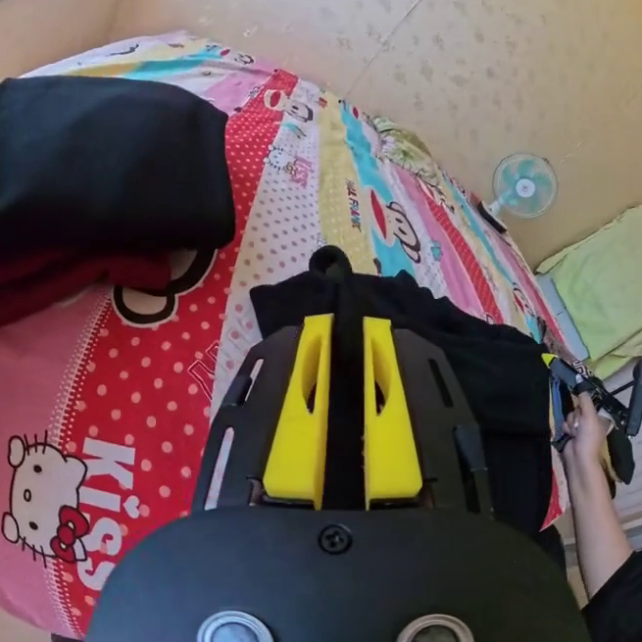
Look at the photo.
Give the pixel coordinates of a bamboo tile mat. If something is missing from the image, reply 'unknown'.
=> unknown
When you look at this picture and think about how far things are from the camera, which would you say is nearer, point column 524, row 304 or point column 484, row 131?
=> point column 524, row 304
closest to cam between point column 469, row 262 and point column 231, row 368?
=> point column 231, row 368
